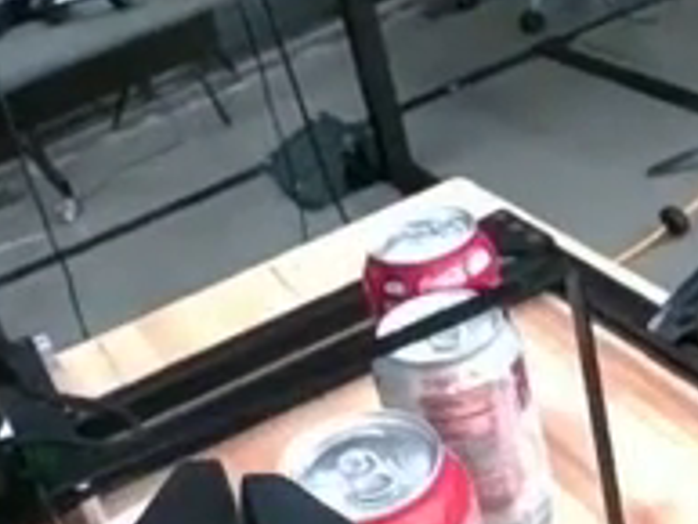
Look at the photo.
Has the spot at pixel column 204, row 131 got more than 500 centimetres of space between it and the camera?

nope

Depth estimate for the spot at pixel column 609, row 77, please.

314.3 centimetres

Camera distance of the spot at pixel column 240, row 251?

274.5 centimetres

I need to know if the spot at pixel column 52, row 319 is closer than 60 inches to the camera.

nope

